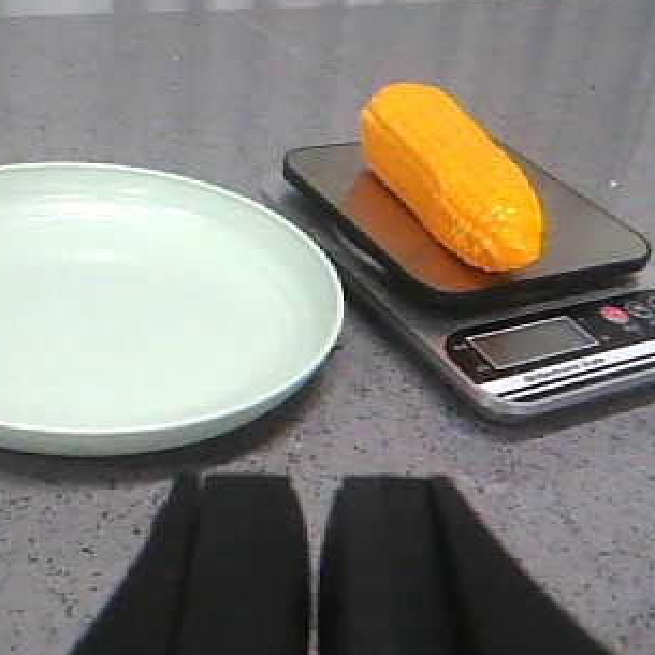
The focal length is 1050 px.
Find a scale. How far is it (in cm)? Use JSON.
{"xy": [585, 325], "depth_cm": 44.1}
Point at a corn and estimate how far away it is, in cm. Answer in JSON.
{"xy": [428, 149], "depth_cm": 45.7}
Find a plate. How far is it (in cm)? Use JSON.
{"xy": [31, 308], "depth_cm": 42.1}
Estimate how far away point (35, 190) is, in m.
0.477
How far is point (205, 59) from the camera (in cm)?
73.0
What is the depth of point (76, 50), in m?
0.706
